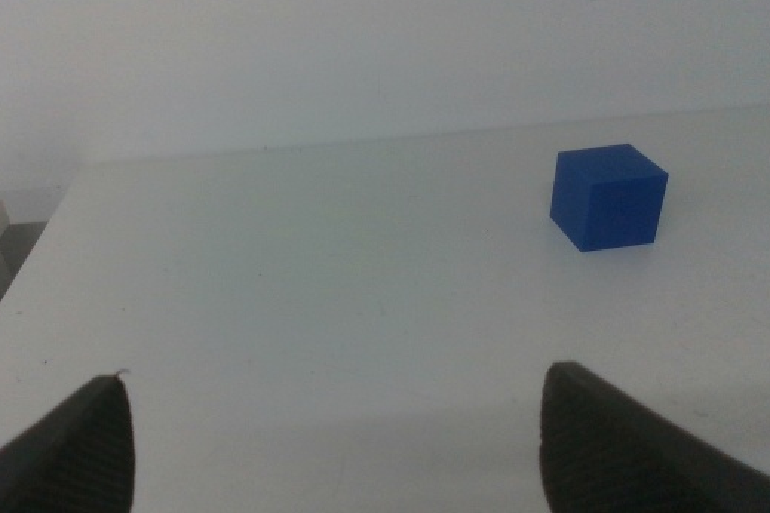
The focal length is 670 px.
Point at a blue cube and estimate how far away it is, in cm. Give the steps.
Pixel: (609, 180)
Edge pixels: (603, 146), (614, 247)
Size in pixels = √((614 − 603)² + (247 − 146)²) = 102 px
True size ≈ 6.7 cm
Depth = focal length × true size ÷ size in pixels = 670 × 6.7 ÷ 102 = 44.0 cm
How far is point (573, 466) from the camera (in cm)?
10.5
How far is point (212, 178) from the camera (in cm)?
57.0
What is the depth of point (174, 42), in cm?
55.7
